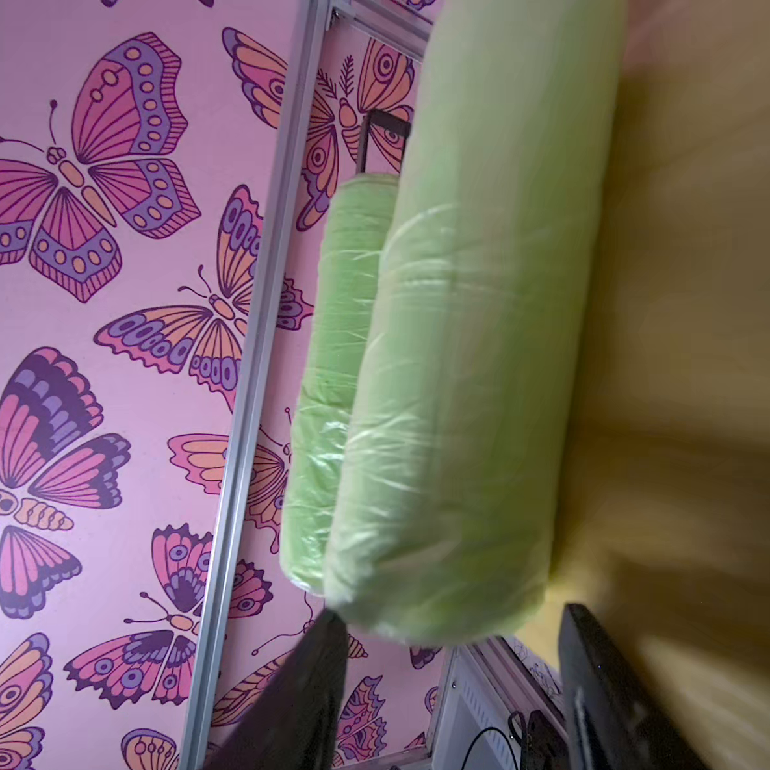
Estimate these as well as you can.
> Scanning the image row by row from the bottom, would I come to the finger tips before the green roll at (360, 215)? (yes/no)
Yes
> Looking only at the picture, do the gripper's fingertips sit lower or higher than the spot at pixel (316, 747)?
Higher
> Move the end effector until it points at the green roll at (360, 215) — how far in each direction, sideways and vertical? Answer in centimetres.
Left: 3.4 centimeters, then up: 6.7 centimeters
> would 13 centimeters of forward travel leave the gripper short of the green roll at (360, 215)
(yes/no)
No
